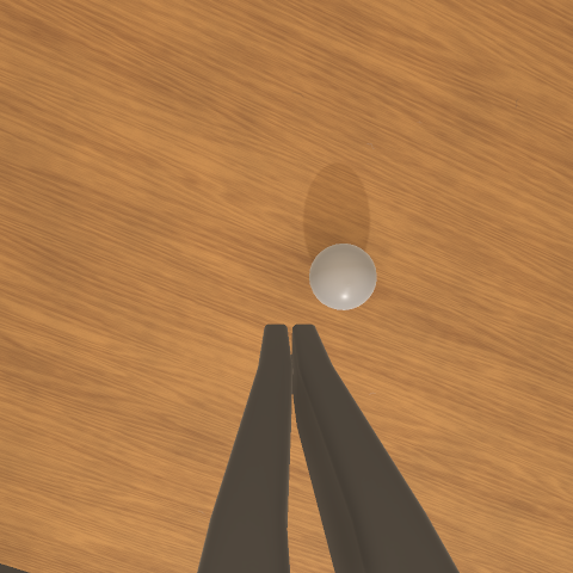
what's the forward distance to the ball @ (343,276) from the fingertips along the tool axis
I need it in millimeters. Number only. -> 118
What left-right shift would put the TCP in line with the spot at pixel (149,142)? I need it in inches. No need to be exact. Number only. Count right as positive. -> -3
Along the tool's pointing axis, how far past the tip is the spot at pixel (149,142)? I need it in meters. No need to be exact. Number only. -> 0.16
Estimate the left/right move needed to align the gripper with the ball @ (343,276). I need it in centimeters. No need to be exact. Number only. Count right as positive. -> 4
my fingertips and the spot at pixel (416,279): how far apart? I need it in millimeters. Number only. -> 189
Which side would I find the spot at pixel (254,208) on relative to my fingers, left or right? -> left
